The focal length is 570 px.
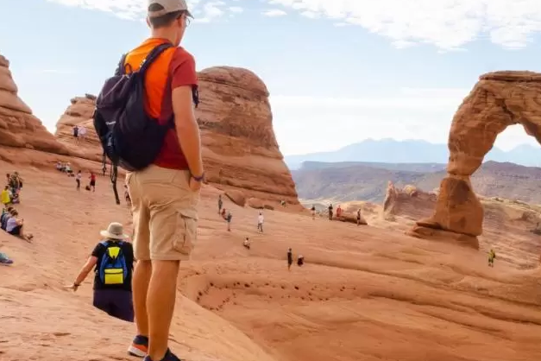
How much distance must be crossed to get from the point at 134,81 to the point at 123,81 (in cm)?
9

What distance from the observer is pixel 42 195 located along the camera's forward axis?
84.0 ft

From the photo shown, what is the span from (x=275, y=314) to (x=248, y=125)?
89.8 ft

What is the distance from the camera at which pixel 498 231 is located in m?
44.2

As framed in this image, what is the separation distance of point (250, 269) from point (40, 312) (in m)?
13.5

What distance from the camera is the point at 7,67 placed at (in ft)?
120

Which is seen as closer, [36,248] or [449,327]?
[36,248]

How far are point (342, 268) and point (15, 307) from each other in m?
15.6

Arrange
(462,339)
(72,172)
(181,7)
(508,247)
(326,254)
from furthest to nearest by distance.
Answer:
(508,247)
(72,172)
(326,254)
(462,339)
(181,7)

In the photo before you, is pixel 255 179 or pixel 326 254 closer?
pixel 326 254

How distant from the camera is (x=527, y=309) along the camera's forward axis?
17.6 metres

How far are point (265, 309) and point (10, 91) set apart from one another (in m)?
26.1

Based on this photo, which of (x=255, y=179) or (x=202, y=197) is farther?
(x=255, y=179)

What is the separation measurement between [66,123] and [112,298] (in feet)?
137

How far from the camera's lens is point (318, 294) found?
17340 millimetres

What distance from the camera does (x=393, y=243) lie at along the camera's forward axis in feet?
73.9

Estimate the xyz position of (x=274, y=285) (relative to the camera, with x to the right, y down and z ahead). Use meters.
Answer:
(0.15, 3.20, 17.29)

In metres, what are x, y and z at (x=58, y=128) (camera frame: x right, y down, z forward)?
(-15.91, -3.88, 45.57)

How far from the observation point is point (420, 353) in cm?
1516

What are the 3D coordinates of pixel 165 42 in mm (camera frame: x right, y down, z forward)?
(-667, -884, 3828)

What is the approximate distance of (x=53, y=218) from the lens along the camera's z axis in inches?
833

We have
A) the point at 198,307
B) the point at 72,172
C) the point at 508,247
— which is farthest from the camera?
the point at 508,247

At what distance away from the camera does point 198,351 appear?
5501 millimetres
